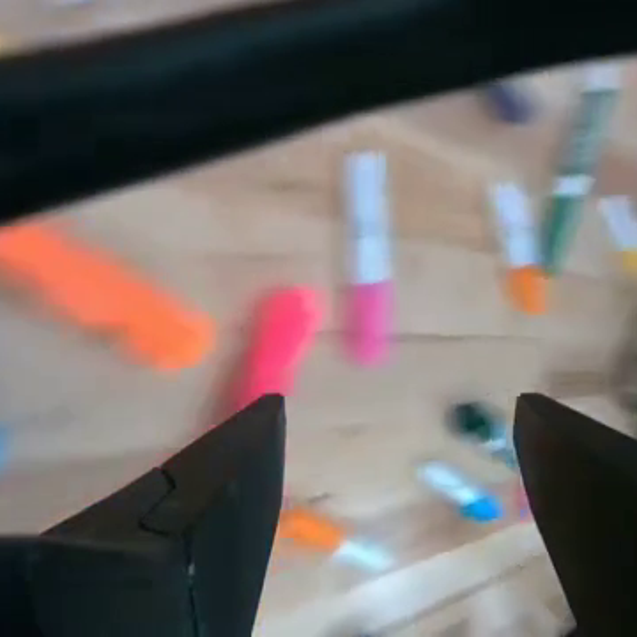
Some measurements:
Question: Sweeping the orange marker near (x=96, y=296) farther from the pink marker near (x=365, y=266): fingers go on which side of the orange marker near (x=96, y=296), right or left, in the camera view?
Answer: right

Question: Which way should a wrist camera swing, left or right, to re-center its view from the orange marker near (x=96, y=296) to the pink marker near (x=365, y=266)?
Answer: right

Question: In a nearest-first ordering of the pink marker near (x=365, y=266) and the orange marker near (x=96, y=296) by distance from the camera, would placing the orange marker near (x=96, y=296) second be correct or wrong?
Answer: wrong

